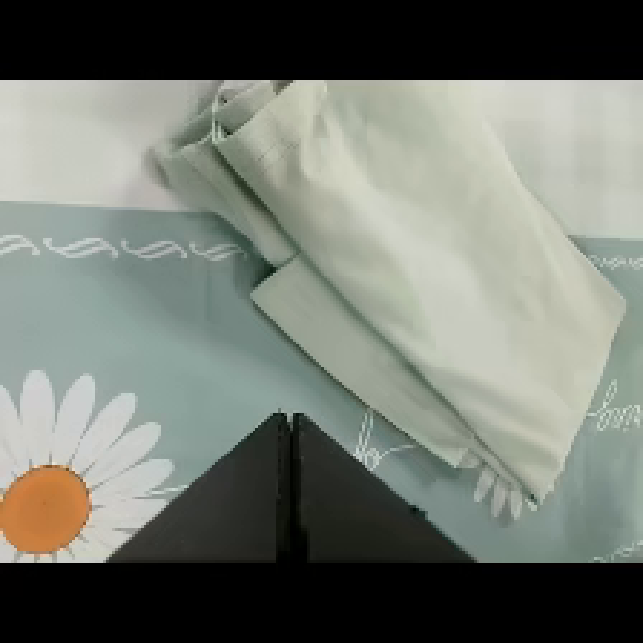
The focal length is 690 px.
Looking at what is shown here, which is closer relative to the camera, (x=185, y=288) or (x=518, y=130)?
(x=185, y=288)

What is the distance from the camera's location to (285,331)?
0.367 meters

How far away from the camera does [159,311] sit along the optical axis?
1.076ft

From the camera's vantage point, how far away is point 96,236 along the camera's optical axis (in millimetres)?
312

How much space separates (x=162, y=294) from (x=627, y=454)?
0.409 meters

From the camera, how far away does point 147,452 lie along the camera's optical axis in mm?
322

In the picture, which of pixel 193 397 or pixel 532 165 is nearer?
pixel 193 397

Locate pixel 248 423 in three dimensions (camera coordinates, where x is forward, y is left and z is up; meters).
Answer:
(0.354, 0.026, -0.047)

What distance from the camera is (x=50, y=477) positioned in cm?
29.7

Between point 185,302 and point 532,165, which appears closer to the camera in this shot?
point 185,302

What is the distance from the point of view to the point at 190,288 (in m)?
0.338

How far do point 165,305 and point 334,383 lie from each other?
109mm

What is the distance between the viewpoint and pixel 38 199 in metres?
0.298

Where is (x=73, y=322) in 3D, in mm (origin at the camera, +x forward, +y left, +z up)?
(305, 100, 4)

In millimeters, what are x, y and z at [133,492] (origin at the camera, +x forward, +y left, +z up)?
(318, 76, -74)

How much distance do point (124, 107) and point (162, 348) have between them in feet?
0.373

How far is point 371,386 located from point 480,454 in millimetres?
103

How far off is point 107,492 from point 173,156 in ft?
0.529

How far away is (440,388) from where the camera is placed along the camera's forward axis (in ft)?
1.371

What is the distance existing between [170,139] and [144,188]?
0.029 m

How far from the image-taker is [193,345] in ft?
1.107
